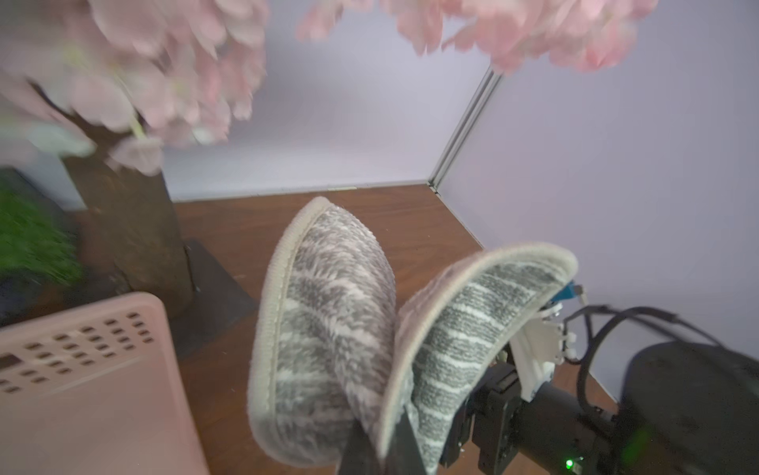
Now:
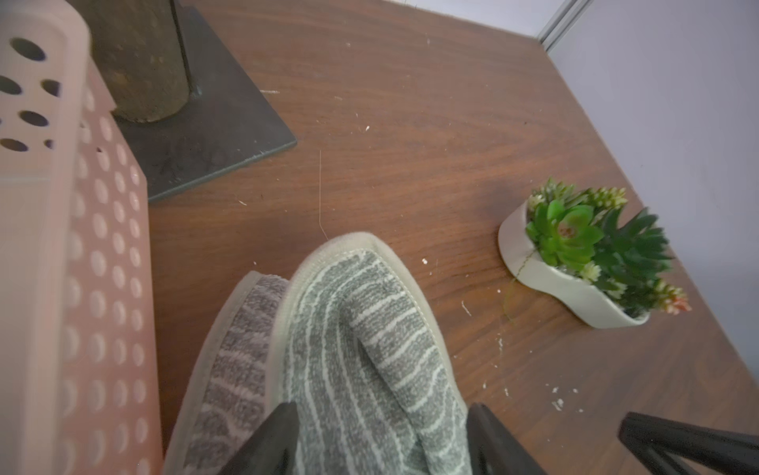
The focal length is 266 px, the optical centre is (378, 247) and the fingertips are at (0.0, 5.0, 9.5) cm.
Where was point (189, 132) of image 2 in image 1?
[192, 317]
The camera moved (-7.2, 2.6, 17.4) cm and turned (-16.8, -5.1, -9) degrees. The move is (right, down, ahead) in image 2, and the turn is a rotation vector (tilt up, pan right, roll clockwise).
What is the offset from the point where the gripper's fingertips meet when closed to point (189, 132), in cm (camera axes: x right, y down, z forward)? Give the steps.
Match in image 1: (192, 317)
Lens distortion: small, but non-square pixels can throw off triangulation
Depth by eye ≈ 20.3 cm
Right of the camera ≈ -14.5 cm
Down from the camera ≈ -8.3 cm
From the fingertips = (right, down, depth) − fingertips = (-14.5, -8.3, 20.3) − (0.0, 5.0, 9.5) = (-14.5, -13.3, 10.8) cm
Is that point where the fingertips would close? no
